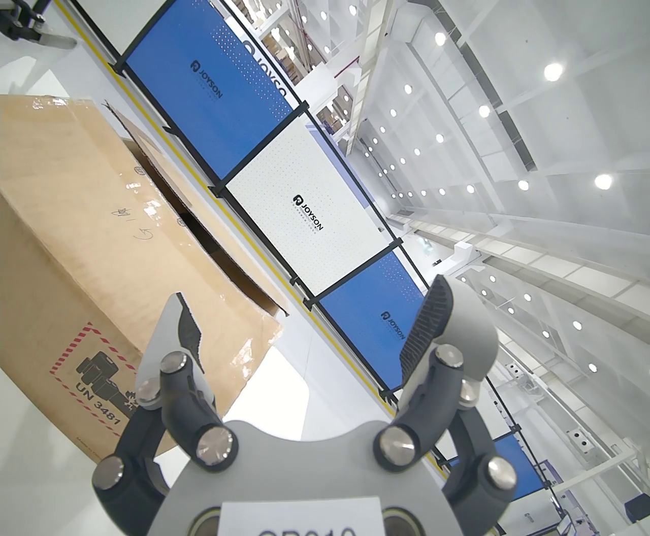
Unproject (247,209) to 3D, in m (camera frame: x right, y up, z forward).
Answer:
(-0.666, 0.671, 2.427)

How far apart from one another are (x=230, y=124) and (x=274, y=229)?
1044 millimetres

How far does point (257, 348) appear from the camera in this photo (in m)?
0.25

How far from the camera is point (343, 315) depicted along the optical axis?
2.68 meters

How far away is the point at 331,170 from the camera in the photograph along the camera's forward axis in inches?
87.24

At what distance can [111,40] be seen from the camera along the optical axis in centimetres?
199.1

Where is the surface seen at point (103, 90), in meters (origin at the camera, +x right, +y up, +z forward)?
(-1.641, 1.496, 1.766)

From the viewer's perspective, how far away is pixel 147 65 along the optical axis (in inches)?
81.09

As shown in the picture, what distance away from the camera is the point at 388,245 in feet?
7.79

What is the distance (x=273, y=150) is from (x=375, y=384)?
2.67 metres

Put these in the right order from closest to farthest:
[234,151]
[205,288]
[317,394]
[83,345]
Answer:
[83,345], [205,288], [317,394], [234,151]

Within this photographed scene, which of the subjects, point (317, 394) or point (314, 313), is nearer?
point (317, 394)

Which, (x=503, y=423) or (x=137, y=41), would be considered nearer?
(x=137, y=41)

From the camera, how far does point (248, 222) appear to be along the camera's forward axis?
2478mm

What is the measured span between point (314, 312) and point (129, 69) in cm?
294.4

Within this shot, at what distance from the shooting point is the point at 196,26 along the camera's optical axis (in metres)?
1.91

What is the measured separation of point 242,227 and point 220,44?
1611mm
